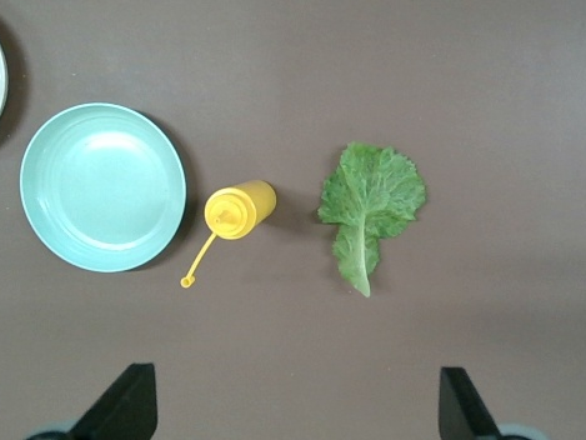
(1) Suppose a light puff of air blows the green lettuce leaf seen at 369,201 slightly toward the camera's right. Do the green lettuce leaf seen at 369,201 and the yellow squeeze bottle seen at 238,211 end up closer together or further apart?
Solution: Further apart.
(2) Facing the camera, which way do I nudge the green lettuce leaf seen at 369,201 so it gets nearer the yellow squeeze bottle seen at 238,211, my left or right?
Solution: Right.
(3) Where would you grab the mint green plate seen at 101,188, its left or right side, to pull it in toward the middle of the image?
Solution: Right.
